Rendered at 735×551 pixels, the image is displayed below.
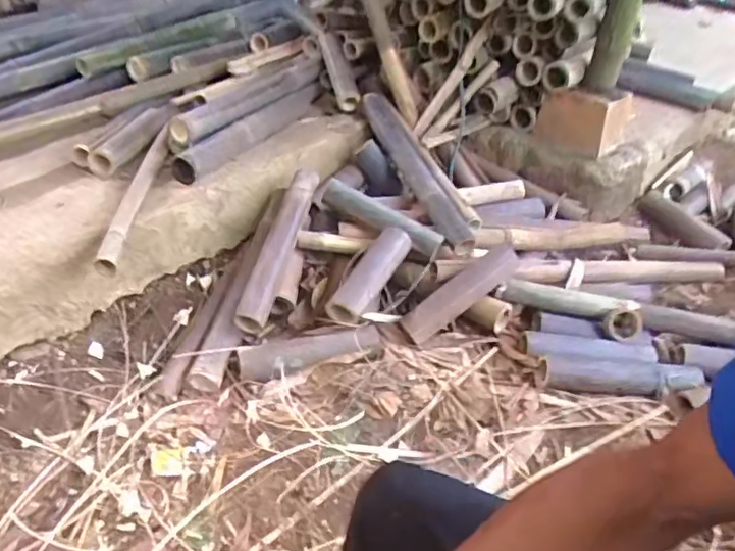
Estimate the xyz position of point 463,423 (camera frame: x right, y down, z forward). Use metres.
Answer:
(0.197, 0.305, 1.198)

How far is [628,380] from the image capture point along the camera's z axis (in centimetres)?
129.4

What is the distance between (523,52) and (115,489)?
1.665m

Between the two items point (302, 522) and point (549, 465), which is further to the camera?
point (549, 465)

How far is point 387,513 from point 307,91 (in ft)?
5.358

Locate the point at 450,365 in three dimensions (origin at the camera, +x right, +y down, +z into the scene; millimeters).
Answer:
(192, 210, 1352)

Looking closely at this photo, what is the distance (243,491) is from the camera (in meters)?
1.068

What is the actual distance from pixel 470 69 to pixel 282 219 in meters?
0.847

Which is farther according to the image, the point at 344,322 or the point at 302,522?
the point at 344,322

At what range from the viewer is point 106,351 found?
128.1cm

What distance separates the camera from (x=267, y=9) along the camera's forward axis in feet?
7.182

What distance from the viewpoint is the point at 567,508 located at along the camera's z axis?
401 millimetres

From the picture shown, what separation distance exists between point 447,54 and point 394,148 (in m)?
0.453

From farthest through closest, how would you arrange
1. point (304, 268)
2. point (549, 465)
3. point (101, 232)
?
point (304, 268)
point (101, 232)
point (549, 465)

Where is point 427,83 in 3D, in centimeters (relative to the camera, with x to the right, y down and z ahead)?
(20.4, -65.0, 197.1)

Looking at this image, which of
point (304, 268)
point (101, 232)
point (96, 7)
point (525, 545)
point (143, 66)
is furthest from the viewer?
point (96, 7)

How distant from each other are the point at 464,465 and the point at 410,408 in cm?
17.4

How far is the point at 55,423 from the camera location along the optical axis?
3.714 ft

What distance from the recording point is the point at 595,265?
5.242 ft

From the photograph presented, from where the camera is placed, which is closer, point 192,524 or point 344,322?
point 192,524

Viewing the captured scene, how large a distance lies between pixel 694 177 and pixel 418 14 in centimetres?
119.6

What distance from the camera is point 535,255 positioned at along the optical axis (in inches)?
63.21

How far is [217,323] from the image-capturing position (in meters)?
1.292
